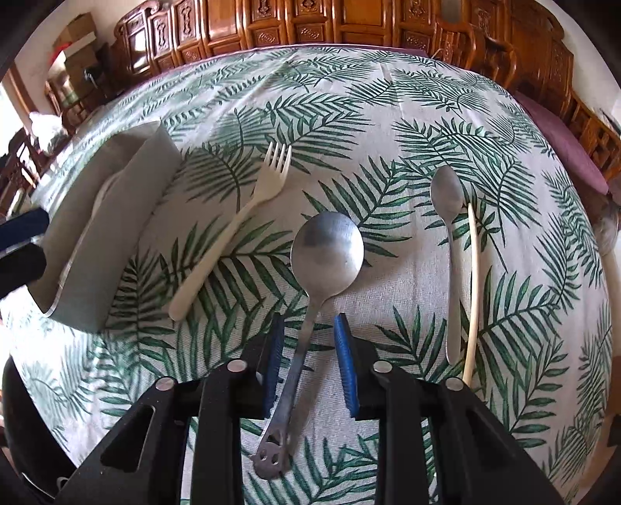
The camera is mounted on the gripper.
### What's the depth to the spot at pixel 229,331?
13 cm

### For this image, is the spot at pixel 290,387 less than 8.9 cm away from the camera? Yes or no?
no

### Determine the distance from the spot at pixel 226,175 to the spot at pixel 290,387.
18 cm

